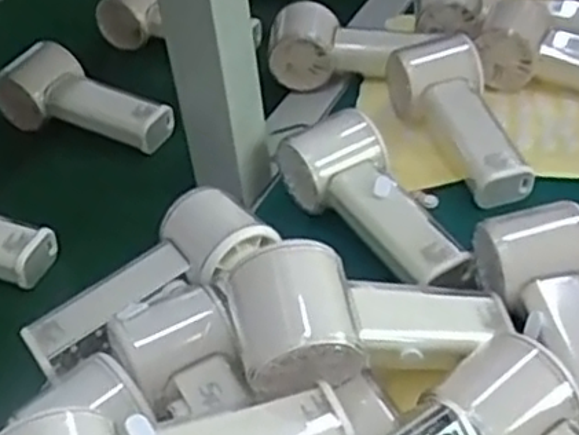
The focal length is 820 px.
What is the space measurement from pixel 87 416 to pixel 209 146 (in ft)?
0.807

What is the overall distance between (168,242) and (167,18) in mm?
137

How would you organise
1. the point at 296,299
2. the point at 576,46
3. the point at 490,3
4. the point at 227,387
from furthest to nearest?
the point at 490,3, the point at 576,46, the point at 227,387, the point at 296,299

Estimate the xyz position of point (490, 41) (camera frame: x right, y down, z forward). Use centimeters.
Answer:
(15.6, -13.6, 64.0)

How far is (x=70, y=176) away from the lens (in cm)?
69.7

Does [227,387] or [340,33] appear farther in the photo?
[340,33]

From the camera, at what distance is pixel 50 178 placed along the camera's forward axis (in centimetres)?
70.4

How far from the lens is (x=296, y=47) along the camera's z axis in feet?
2.230

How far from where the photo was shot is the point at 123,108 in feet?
2.137

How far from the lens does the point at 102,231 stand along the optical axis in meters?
0.694

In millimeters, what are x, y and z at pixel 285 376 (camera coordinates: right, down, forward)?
(-2, 76, 396)

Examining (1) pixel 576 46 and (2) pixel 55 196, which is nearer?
(1) pixel 576 46

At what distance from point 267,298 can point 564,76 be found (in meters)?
0.367

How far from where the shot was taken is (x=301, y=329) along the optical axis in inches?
14.45

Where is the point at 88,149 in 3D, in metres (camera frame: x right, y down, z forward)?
(-0.169, -0.057, 0.688)

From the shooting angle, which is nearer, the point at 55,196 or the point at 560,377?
the point at 560,377

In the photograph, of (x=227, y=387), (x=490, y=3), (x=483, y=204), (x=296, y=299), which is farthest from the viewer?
(x=490, y=3)

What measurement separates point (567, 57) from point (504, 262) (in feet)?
0.825

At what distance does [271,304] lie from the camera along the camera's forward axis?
380 mm

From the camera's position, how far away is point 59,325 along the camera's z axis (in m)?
0.464

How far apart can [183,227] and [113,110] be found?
186 millimetres

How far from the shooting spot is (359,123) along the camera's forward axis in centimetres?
55.1

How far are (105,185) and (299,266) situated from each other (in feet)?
1.128
